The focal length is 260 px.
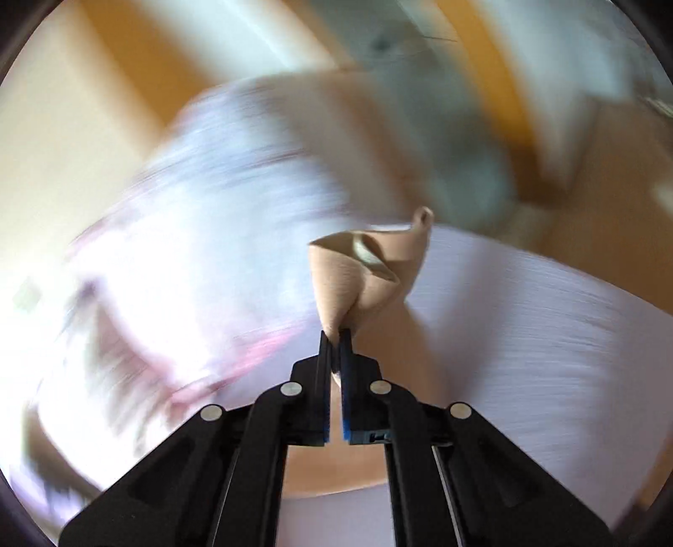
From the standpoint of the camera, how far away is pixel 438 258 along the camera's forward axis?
347 mm

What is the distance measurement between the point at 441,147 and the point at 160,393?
117.3cm

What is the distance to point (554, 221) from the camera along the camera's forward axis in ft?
3.022

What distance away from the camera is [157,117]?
31.4 cm

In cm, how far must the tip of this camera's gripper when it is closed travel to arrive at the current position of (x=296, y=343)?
27.8

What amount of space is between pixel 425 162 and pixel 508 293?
798 millimetres

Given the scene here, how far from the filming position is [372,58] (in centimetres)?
65.1

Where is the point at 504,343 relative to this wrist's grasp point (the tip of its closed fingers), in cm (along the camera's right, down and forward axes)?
(16.8, 3.1, 8.3)

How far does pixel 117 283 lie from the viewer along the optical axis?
1.003 feet

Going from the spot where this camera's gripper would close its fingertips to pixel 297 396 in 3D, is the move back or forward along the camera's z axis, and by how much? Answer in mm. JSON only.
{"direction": "back", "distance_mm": 56}

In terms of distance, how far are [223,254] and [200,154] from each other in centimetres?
13.9

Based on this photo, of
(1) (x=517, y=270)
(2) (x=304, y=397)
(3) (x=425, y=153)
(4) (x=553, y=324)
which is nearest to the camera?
(2) (x=304, y=397)

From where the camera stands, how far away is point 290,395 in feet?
0.239

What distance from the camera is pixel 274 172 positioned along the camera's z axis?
28.5 centimetres

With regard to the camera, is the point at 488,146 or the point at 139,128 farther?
the point at 488,146

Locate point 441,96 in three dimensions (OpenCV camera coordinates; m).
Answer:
(0.437, -0.737, 0.807)

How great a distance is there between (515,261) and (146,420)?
632 mm

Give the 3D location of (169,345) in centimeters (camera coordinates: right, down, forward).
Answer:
(-25.9, 10.9, 33.2)

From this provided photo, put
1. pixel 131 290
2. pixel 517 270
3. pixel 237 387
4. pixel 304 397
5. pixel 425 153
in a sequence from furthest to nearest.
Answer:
pixel 425 153
pixel 237 387
pixel 131 290
pixel 517 270
pixel 304 397

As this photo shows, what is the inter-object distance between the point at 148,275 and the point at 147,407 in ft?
0.810

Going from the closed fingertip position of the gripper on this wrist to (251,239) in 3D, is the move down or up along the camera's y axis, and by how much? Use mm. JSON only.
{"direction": "up", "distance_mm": 80}

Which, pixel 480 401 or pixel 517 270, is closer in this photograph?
pixel 480 401

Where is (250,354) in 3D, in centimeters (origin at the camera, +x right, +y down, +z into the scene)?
(-12.9, 12.0, 36.9)

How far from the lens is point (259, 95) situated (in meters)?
0.280

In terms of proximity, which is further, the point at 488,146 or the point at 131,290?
the point at 488,146

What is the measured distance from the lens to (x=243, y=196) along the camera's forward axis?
0.283 m

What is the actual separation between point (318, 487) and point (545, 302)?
308 mm
